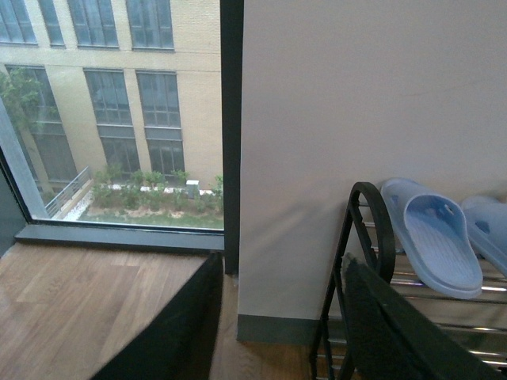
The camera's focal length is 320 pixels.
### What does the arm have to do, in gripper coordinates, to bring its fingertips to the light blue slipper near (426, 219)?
245 mm right; 192 mm down; 302 mm forward

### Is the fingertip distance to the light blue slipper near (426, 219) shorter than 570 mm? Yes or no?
yes

